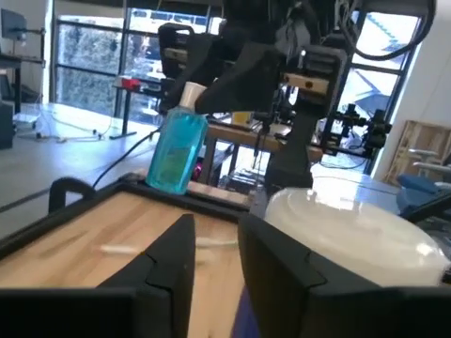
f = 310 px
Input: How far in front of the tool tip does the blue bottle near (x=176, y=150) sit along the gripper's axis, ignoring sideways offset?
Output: 0.14 m.
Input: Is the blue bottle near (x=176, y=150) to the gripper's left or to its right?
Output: Left.
